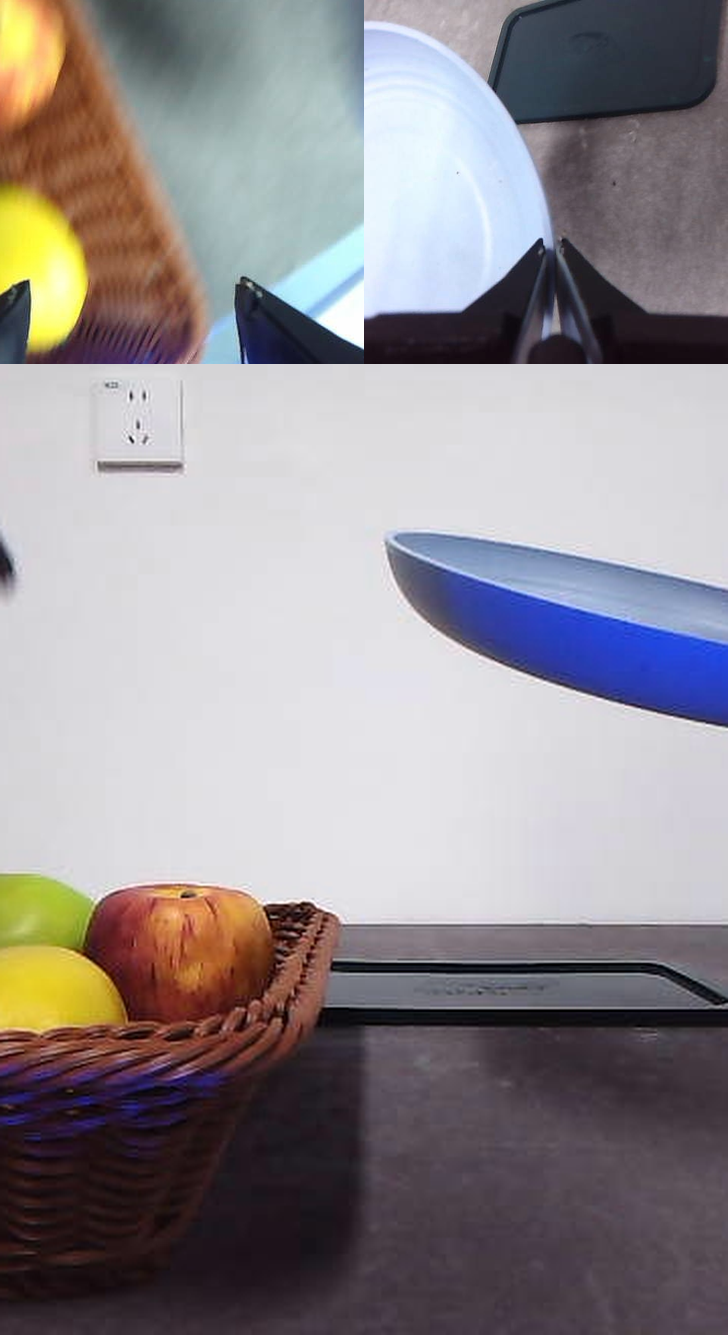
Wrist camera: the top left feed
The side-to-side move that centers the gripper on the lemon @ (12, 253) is 2 inches left.
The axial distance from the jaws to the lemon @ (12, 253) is 3 inches.
